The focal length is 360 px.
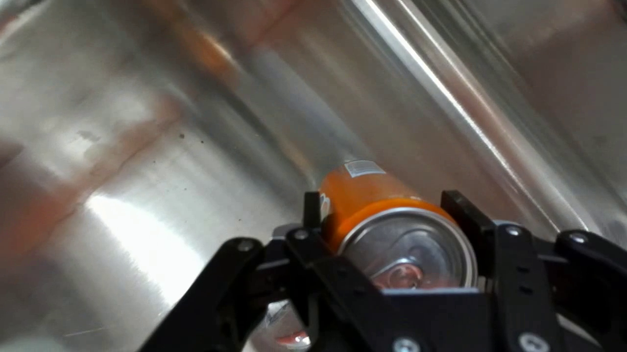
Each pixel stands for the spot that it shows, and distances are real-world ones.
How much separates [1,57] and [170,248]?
0.132 meters

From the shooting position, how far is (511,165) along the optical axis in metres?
0.230

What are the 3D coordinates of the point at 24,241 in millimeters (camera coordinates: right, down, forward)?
(-162, 36, 201)

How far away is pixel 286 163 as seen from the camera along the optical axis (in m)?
0.215

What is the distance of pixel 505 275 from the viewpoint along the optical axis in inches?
3.66

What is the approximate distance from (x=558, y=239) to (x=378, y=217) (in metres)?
0.058

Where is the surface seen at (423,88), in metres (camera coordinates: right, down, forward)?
(0.066, -0.055, 0.220)

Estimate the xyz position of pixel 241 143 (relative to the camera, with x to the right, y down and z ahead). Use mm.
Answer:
(-44, -20, 211)

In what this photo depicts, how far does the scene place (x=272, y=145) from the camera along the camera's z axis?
0.213 meters

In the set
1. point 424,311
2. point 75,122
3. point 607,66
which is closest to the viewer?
point 424,311

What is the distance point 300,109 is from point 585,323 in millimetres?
162

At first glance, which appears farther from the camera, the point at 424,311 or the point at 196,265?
the point at 196,265

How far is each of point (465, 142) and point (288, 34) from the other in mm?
127

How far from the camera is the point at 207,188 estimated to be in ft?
0.688

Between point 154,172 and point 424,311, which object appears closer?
point 424,311

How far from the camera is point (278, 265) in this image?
0.116 metres

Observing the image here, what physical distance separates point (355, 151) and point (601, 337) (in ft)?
0.469

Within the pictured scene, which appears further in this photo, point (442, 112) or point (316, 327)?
point (442, 112)

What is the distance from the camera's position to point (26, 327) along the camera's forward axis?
8.01 inches

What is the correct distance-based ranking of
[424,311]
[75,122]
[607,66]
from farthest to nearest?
[607,66] → [75,122] → [424,311]

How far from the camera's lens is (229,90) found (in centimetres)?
20.9

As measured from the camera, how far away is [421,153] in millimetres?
223
